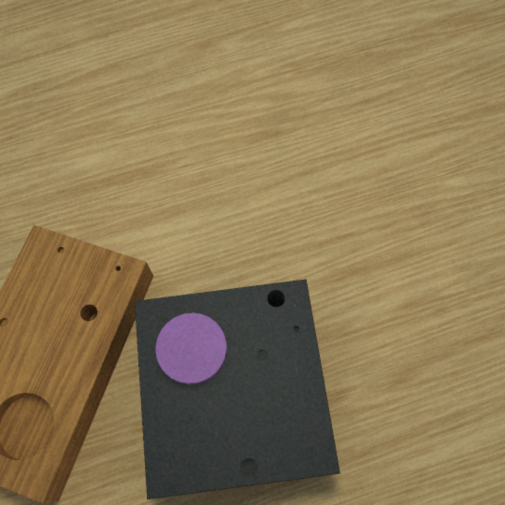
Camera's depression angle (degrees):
69
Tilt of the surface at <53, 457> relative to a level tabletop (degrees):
0
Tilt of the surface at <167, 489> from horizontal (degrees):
0
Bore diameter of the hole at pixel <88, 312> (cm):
1.3
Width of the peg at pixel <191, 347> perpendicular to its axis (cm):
4.8
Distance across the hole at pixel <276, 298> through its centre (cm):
1.3
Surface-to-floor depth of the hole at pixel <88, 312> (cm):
2.6
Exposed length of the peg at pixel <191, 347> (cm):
0.8
